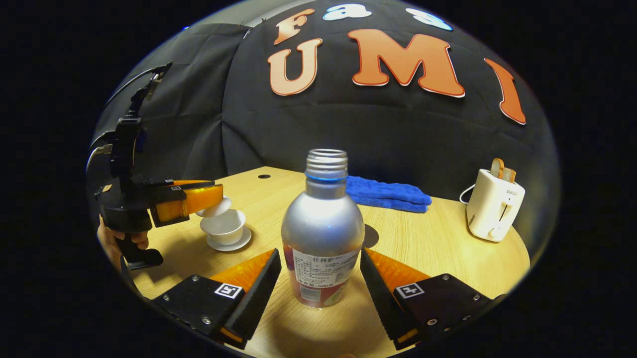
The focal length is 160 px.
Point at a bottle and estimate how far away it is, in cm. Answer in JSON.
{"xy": [324, 226], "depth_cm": 8.8}
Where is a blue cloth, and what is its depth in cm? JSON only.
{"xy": [401, 197], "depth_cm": 37.6}
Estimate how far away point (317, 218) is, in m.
0.090
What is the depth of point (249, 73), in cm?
54.7
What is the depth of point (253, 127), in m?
0.664
